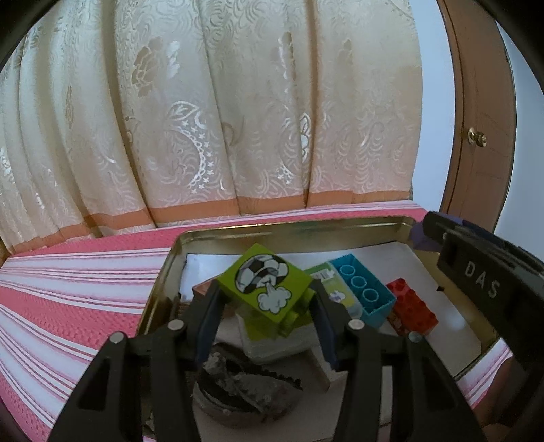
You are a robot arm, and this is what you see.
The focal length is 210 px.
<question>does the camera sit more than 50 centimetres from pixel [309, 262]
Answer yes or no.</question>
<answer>no</answer>
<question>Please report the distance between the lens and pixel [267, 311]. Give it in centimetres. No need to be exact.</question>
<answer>9</answer>
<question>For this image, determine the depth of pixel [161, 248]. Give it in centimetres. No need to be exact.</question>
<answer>28</answer>
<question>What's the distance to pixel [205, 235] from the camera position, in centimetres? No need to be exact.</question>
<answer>22</answer>
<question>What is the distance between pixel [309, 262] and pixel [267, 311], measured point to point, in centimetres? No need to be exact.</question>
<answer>15</answer>
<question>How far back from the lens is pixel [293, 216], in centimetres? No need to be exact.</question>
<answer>34</answer>
